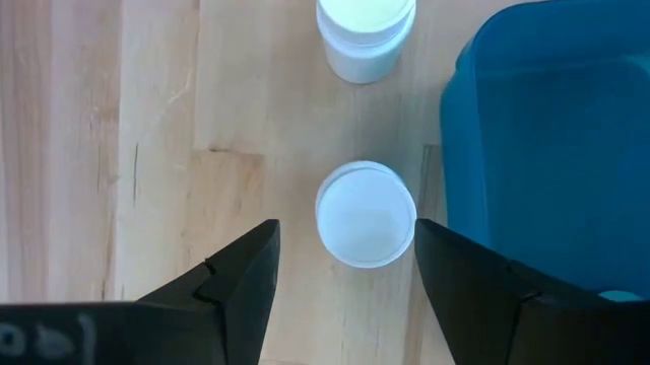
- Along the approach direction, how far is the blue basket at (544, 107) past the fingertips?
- Roughly 8.2 centimeters.
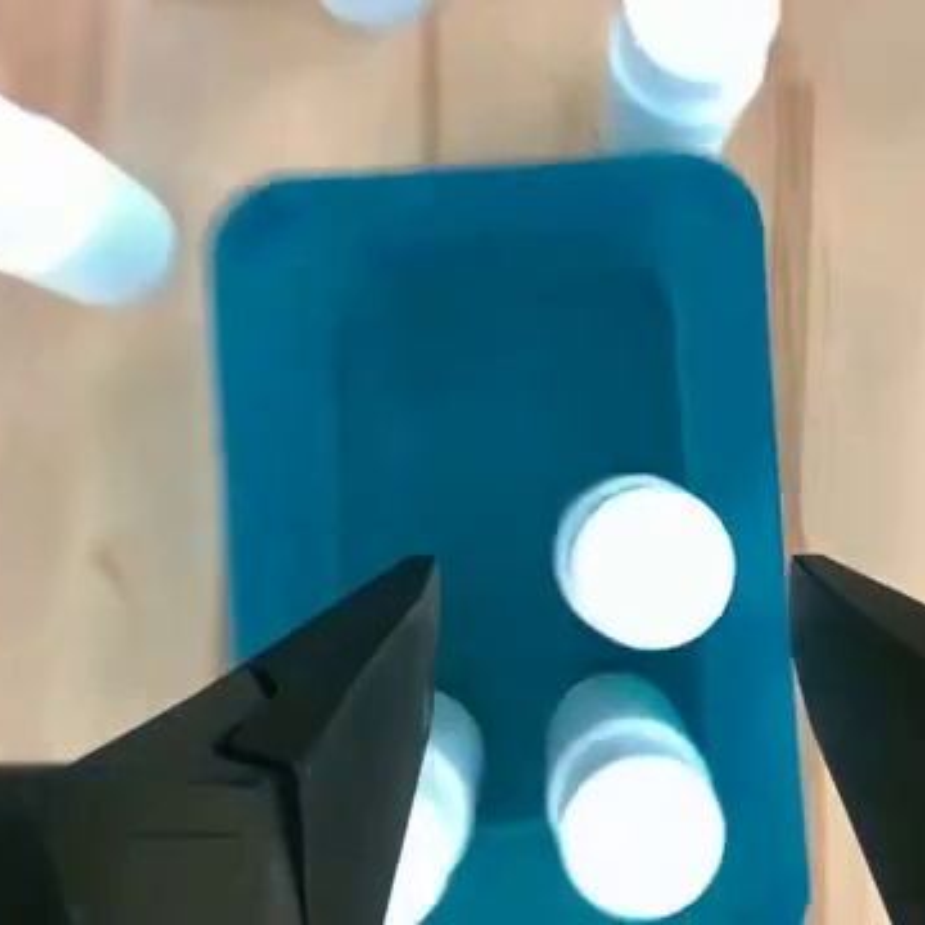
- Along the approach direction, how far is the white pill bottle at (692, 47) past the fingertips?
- Roughly 11.2 centimeters.
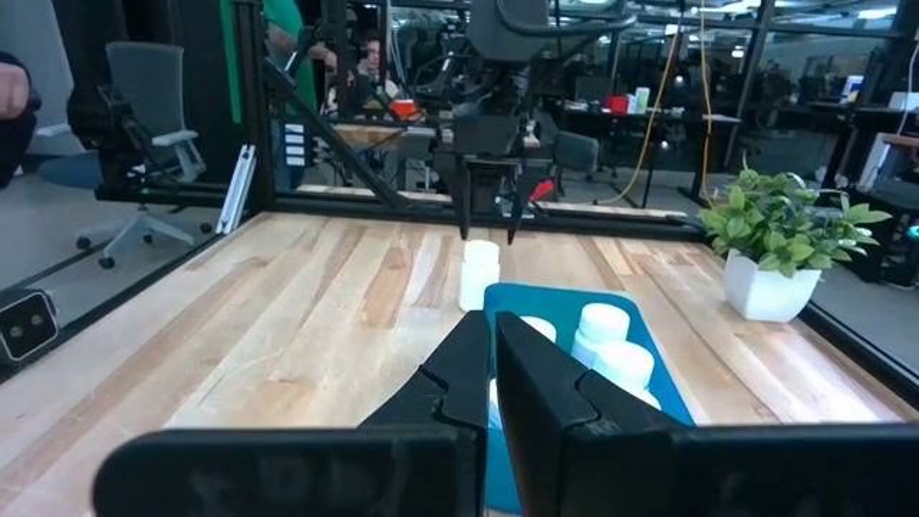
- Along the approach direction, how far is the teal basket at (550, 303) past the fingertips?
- Roughly 26.7 centimeters.
